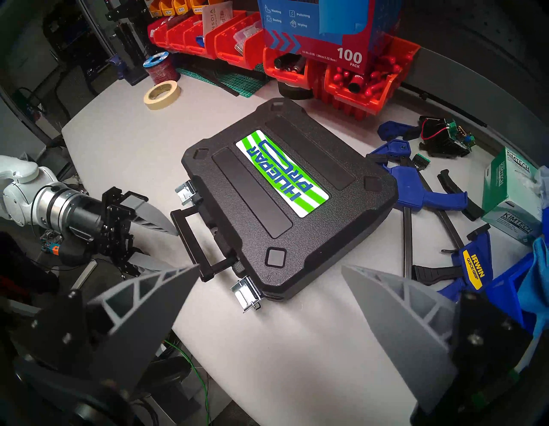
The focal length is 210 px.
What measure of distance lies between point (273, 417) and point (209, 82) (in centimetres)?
78.2

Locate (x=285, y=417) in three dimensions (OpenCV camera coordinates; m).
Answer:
(0.020, 0.274, 0.231)

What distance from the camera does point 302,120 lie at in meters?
0.306

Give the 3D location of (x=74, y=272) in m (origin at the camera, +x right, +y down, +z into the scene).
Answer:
(-1.593, 0.501, 1.418)

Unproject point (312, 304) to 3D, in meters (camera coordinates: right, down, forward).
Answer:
(0.060, 0.134, 0.293)

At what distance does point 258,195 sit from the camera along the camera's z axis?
259 millimetres

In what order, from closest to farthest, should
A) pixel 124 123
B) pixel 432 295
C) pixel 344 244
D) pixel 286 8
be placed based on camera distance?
pixel 432 295 < pixel 344 244 < pixel 286 8 < pixel 124 123

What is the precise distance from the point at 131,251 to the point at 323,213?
30.1cm

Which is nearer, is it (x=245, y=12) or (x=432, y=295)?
(x=432, y=295)

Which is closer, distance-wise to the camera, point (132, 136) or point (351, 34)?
point (351, 34)

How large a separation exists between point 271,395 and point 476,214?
422mm

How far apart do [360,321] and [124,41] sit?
3.769ft

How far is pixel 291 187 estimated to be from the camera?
0.256m

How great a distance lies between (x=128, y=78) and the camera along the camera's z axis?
2.365 feet

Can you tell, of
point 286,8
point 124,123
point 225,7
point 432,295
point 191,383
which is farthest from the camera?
point 191,383

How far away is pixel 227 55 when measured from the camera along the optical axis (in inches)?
16.95

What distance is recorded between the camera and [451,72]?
0.282 meters

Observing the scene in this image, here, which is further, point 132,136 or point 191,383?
point 191,383

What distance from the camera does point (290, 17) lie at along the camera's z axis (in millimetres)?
259

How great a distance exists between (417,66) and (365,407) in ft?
1.803

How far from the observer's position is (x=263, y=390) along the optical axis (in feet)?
0.826

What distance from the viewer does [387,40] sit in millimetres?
285

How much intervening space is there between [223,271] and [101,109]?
2.660ft
